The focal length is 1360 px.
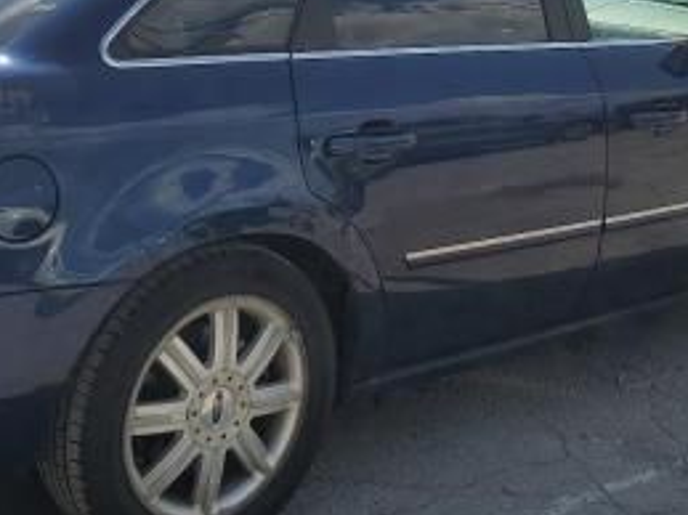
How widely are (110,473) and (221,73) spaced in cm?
90

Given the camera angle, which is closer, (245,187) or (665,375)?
(245,187)

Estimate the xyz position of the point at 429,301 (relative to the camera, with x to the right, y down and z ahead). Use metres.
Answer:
(0.21, 0.11, 3.49)

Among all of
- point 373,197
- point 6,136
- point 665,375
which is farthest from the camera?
point 665,375

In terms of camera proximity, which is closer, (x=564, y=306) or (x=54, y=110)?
(x=54, y=110)

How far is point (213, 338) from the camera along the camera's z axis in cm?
304

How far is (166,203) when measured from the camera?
2.84 metres

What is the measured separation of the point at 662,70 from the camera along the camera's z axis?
4041 millimetres

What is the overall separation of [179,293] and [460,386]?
5.39 feet

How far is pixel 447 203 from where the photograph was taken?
3426 millimetres

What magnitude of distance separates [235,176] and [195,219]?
0.49 ft

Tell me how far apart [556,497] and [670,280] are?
3.05ft

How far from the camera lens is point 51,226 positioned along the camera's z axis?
269cm

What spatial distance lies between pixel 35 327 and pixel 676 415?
225 cm

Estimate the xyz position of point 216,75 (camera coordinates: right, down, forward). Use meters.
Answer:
(-0.28, -0.40, 2.99)

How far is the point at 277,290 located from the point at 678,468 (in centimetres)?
142

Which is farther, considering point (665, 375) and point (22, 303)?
point (665, 375)

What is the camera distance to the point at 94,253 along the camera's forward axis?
2.73 metres

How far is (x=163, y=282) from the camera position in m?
2.87

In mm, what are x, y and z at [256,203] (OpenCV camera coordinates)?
(-193, -120, 2986)

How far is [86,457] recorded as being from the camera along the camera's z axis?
2858 mm

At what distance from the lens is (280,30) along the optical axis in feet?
10.4

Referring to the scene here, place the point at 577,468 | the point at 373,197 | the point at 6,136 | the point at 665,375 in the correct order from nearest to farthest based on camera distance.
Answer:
1. the point at 6,136
2. the point at 373,197
3. the point at 577,468
4. the point at 665,375
